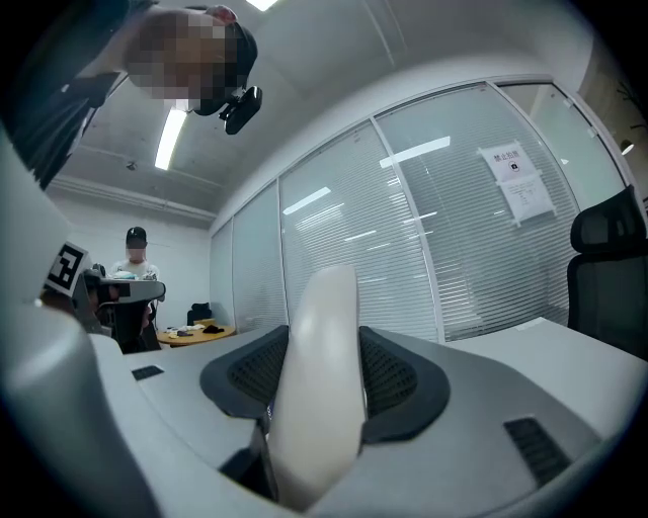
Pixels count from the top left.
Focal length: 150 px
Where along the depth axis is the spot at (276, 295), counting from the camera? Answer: 1.32 m.
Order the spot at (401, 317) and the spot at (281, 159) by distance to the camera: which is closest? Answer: The spot at (401, 317).
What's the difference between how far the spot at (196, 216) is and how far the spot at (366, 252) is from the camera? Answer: 1.48 m.
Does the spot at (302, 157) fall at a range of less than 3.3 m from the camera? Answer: Yes.
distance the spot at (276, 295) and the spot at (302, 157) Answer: 1.31 m.
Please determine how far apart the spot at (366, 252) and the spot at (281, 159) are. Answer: 1.43 m.
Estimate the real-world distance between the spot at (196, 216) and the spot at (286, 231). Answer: 2.37 m.
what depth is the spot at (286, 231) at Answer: 1.34 m.
